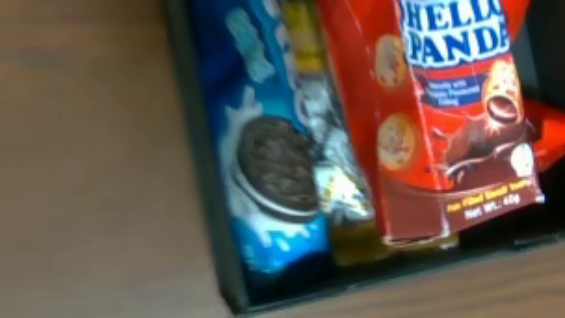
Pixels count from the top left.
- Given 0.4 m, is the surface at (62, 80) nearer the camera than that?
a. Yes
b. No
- a.
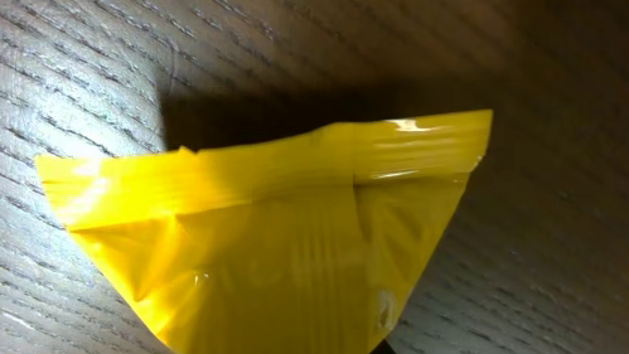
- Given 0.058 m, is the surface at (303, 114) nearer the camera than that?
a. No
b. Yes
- a.
